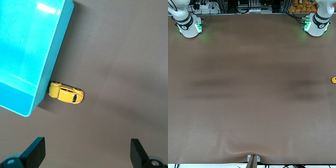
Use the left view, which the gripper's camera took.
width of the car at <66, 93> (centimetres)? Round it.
~5 centimetres

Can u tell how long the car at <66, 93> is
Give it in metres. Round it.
~0.11 metres

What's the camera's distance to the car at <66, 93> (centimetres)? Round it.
~42 centimetres

